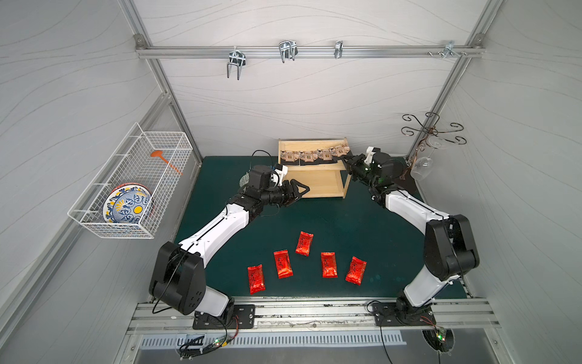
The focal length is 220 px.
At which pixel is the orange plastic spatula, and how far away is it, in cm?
(156, 153), 80.2 cm
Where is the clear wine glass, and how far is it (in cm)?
(422, 163), 92.2 cm
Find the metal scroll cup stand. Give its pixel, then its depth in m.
(407, 131), 0.877 m
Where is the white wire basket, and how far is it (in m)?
(152, 165), 0.774 m
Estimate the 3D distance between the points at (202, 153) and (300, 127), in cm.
57.1
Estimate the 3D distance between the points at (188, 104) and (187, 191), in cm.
43.2
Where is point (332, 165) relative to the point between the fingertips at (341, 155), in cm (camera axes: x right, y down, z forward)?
-3.1, 3.7, 2.5
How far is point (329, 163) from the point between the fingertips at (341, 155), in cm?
5.9
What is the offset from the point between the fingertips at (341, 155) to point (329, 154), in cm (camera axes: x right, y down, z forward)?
-3.9, -1.0, 5.6
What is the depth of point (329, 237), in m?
0.936
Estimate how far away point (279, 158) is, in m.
0.929
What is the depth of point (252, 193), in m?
0.655
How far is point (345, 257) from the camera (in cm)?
86.9
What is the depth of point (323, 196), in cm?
105.4
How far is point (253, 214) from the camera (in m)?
0.615
